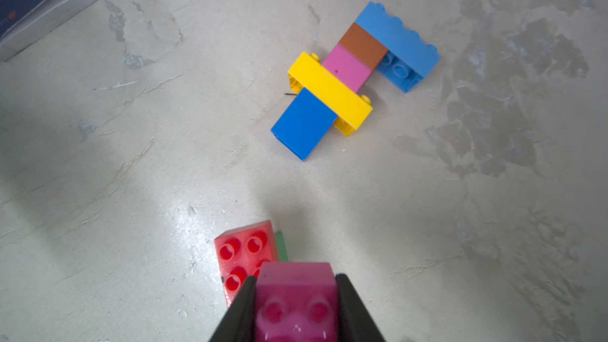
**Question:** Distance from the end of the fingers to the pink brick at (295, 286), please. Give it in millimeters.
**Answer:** Roughly 22 millimeters

